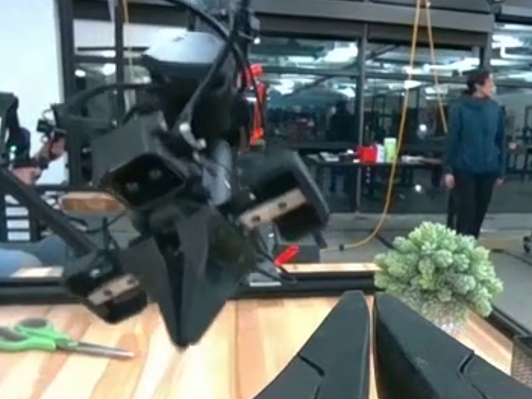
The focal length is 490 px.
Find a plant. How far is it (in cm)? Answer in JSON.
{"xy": [434, 270], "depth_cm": 56.6}
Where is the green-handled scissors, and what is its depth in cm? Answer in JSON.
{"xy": [34, 336], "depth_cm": 57.8}
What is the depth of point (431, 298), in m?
0.566
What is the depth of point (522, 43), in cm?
498.0
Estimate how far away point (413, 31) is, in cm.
481.2
